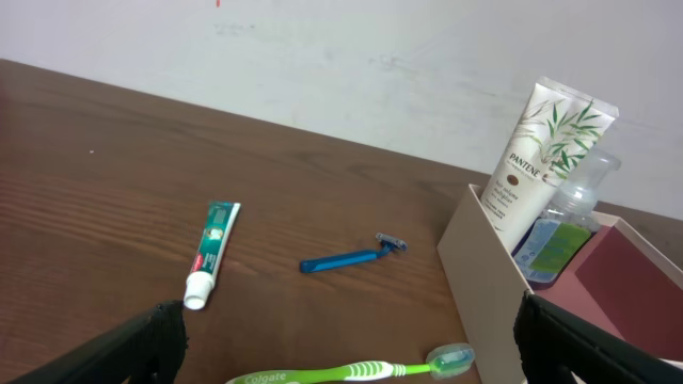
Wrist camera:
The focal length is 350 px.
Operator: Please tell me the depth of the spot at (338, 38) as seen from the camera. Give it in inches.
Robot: About 20.8 in.
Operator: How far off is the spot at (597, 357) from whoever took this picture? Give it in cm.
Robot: About 6.7 cm.
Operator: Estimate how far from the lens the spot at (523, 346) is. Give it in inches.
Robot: About 3.6 in.
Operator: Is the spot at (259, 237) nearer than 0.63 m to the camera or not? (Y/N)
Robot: Y.
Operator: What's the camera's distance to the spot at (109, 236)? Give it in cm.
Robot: About 30.9 cm.
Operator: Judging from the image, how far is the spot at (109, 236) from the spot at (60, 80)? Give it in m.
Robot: About 0.393 m.
